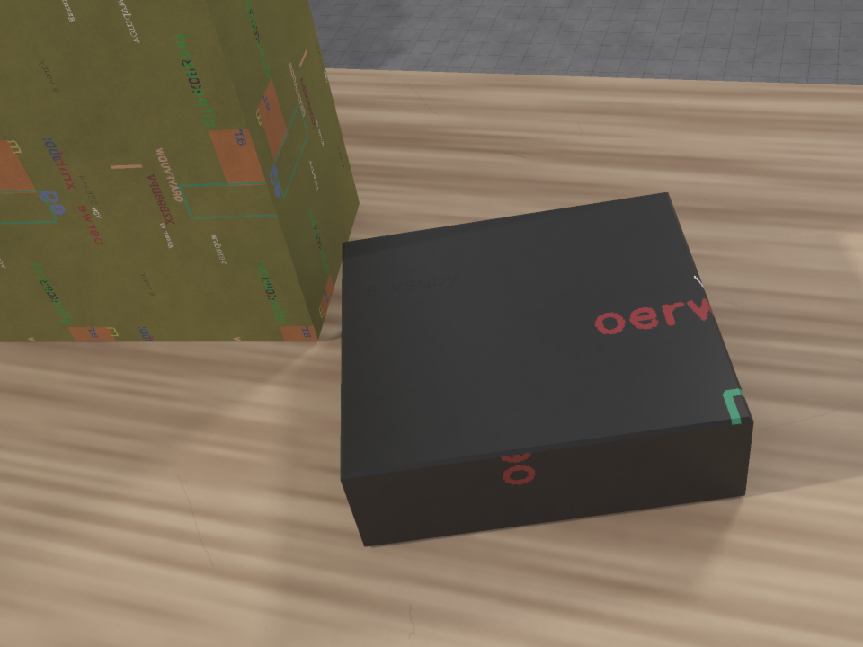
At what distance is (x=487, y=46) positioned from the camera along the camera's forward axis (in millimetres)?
2157

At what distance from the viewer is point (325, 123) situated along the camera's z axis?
0.270 m

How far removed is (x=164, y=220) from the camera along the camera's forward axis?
0.786 ft

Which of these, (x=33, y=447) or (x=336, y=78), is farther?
(x=336, y=78)

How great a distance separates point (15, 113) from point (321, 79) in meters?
0.078

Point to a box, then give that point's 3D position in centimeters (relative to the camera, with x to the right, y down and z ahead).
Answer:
[533,374], at (2.1, 1.1, 20.9)

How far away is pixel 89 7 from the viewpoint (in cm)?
20.1

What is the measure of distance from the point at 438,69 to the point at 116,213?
194.9cm

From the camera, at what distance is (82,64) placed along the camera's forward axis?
21.1 cm

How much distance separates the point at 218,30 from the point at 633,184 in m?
0.135

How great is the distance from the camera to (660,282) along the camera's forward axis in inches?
8.77

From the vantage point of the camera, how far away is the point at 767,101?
12.14 inches

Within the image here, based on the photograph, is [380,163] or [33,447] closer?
[33,447]

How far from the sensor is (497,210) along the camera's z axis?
29.1cm

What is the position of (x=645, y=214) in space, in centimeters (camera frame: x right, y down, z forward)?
(5.1, -2.6, 24.0)

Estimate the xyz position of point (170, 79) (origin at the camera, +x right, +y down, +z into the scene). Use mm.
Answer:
(-55, -51, 210)

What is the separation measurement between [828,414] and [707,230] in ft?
0.222

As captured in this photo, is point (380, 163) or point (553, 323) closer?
point (553, 323)
